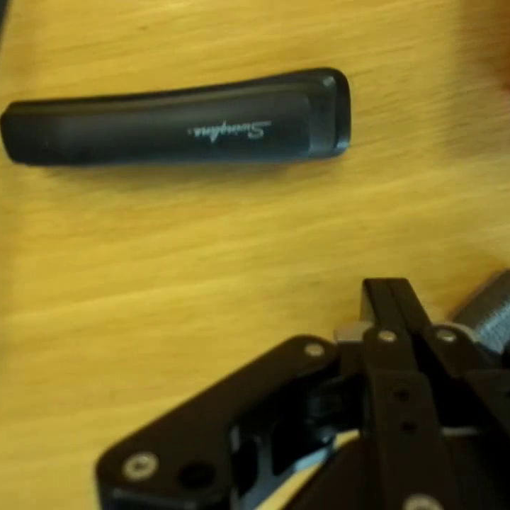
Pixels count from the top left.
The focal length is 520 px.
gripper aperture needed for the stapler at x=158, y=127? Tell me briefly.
The true width of the stapler at x=158, y=127 is 34 millimeters.
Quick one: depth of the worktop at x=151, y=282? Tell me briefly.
The estimated depth of the worktop at x=151, y=282 from the camera is 307 millimeters.
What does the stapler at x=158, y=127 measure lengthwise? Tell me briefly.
The true length of the stapler at x=158, y=127, not its pixel size, is 165 millimeters.
